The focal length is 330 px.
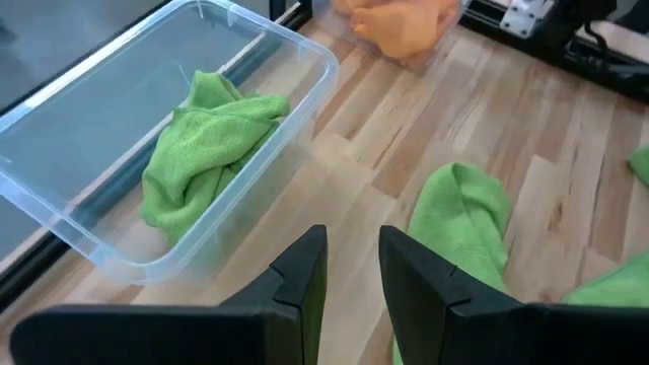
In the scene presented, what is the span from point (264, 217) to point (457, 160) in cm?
26.7

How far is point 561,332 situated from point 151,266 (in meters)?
0.222

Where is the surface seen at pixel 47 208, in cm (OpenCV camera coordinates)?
(-19.1, 1.5, 22.1)

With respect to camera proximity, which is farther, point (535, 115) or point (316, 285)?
point (535, 115)

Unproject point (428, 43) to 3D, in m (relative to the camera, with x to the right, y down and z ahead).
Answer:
(0.146, -0.206, 0.471)

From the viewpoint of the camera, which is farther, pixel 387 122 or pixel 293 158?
pixel 387 122

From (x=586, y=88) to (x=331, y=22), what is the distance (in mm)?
428

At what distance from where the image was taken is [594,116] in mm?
501

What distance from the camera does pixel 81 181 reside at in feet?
1.142

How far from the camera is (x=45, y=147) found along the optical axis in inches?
11.25

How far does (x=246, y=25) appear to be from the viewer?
332 millimetres

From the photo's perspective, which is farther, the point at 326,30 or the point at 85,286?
the point at 326,30

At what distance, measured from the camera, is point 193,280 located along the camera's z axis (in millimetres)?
343

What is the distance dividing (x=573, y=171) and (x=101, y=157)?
0.592 metres

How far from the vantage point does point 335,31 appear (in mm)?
537

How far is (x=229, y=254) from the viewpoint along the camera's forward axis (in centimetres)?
35.8

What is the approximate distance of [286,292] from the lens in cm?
6.2

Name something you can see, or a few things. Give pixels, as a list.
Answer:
- wide clear basket [61, 219]
